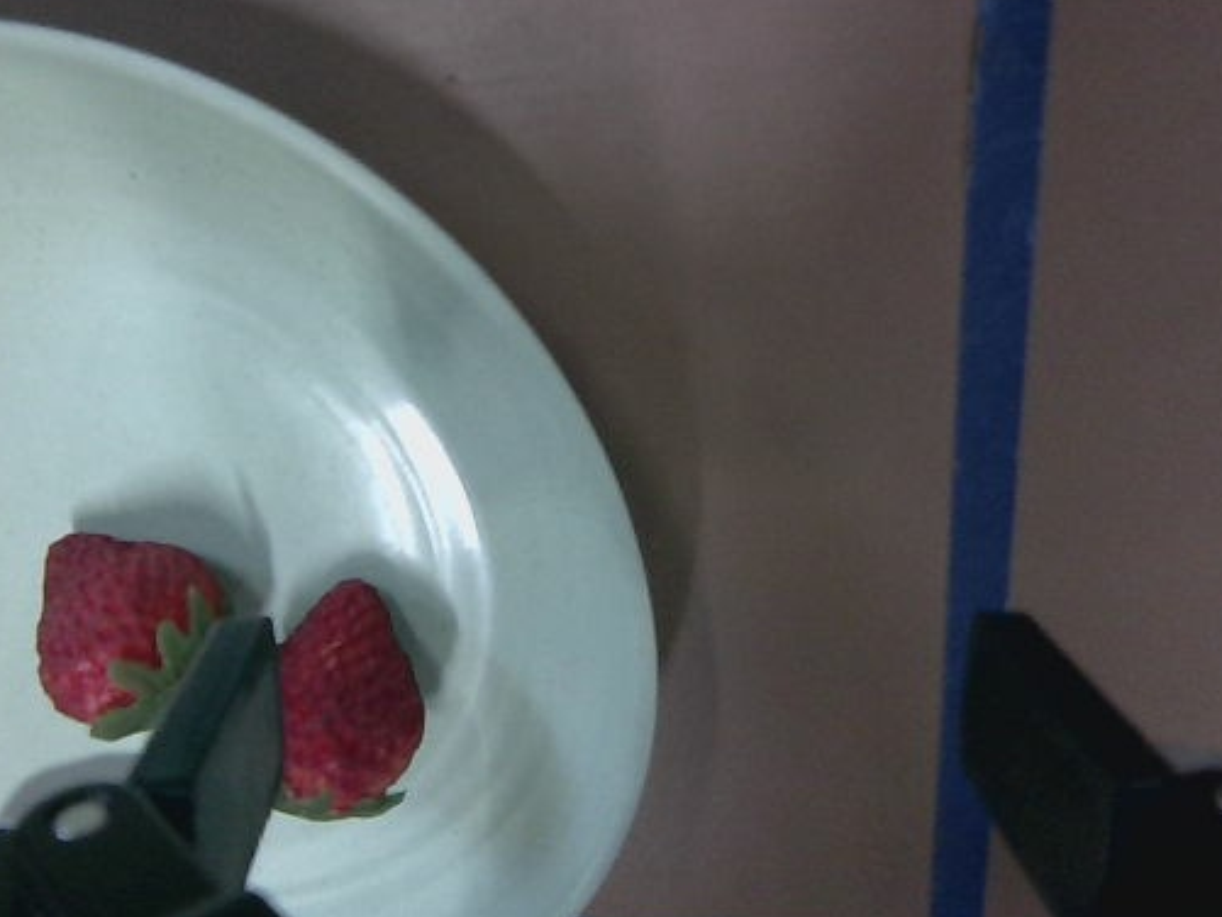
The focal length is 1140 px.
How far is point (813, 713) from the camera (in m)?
0.205
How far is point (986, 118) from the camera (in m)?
0.160
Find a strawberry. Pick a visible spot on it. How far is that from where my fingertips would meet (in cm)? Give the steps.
Where the fingertips would meet: pixel (619, 650), depth ≈ 15.9 cm
Strawberry: pixel (347, 676), depth ≈ 18.6 cm
Forward = object depth − fingertip depth = 18.6 − 15.9 = 2.7 cm
Right of the fingertips ≈ -4.2 cm
Down from the fingertips ≈ 1.1 cm
Total distance = √(forward² + right² + down²) = √(2.7² + (-4.2)² + 1.1²) = 5.1 cm
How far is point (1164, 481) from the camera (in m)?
0.179
